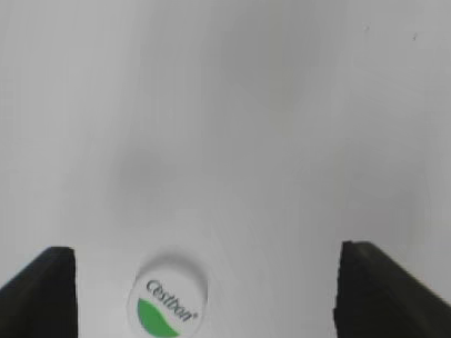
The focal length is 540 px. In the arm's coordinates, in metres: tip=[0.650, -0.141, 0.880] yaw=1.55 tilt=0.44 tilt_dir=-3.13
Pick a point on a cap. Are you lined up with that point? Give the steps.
Cap: at (202, 308)
Going straight down, the gripper lands at: (207, 236)
Offset right in the picture: about -0.002 m
Offset up in the picture: about -0.027 m
Picture right, in the arm's axes = (cos(yaw), sin(yaw)) = (cos(1.55), sin(1.55)) = (0.021, 1.000)
Picture up, in the arm's axes = (-sin(yaw), cos(yaw)) = (-1.000, 0.021)
Move = offset right * picture right + offset up * picture up = -0.002 * (0.021, 1.000) + (-0.027) * (-1.000, 0.021) = (0.027, -0.003) m
New position = tip + move = (0.650, -0.141) + (0.027, -0.003) = (0.677, -0.144) m
Length of the move = sqrt(0.027^2 + (-0.003)^2) = 0.027 m
Lined up (within 0.02 m)? 0.027 >= 0.02, so no
